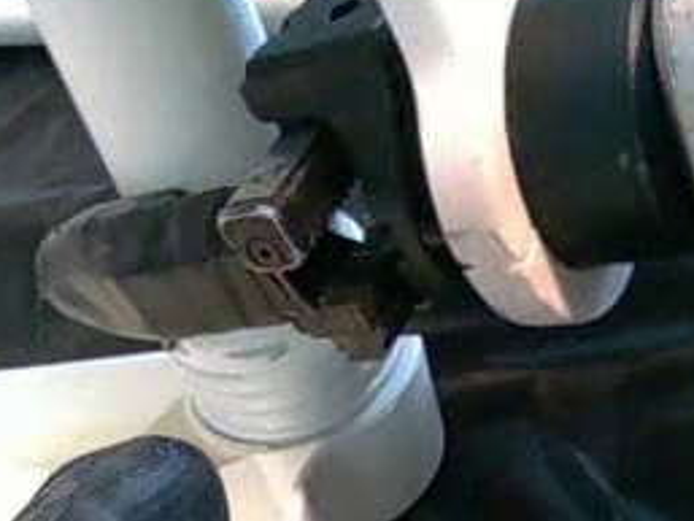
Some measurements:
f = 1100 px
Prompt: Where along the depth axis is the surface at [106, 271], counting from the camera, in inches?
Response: Around 7.4 inches

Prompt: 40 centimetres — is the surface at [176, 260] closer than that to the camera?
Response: Yes

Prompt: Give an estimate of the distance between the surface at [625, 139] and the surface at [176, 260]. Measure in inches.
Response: Around 2.9 inches

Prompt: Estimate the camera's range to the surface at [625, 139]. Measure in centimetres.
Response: Around 13.7 centimetres

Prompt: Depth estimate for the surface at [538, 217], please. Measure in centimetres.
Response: Around 14.6 centimetres

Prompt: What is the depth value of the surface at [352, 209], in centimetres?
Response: Around 17.1 centimetres

